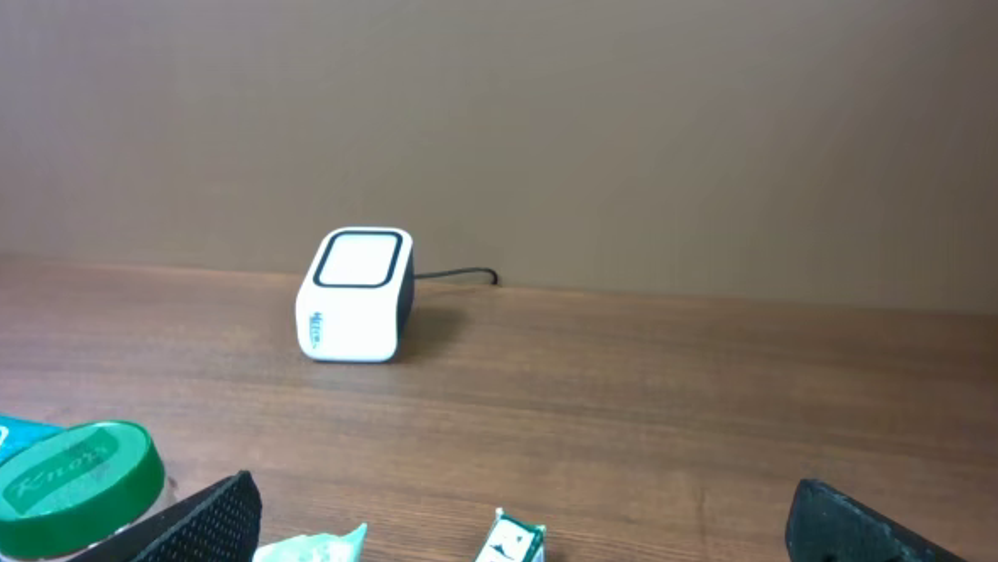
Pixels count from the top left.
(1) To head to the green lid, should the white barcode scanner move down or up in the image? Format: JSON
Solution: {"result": "down"}
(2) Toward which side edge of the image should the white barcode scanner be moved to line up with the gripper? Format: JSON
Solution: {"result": "right"}
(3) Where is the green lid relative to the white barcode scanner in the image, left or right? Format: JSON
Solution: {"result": "left"}
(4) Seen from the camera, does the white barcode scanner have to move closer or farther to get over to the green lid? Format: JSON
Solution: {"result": "closer"}
